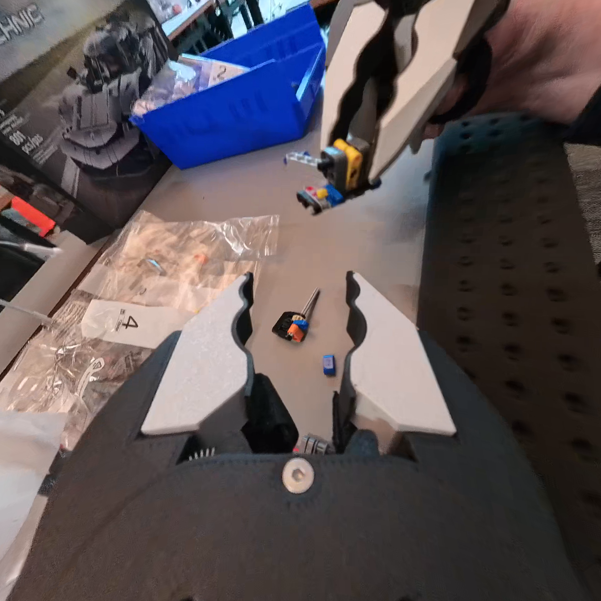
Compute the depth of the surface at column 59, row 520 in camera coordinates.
Depth: 4.7 cm.

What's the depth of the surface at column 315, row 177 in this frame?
Roughly 33.5 cm.

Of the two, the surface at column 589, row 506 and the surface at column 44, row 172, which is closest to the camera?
Looks like the surface at column 589, row 506.

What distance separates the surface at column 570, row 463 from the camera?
Around 11.6 cm.

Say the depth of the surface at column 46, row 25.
I'd say 34.9 cm.

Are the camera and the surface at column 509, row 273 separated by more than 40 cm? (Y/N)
N

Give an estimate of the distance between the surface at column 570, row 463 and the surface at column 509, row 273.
My estimate is 10.8 cm.

